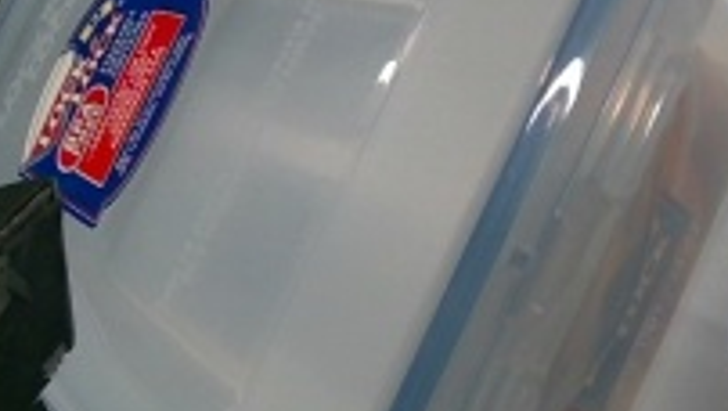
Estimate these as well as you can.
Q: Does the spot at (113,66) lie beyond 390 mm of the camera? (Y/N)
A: N
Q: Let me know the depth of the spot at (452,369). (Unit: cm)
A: 9.1 cm
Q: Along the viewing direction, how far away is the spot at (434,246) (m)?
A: 0.096 m
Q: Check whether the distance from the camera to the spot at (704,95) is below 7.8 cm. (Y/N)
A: N
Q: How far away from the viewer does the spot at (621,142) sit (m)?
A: 0.096 m
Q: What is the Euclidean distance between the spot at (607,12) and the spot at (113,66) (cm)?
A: 10.3 cm
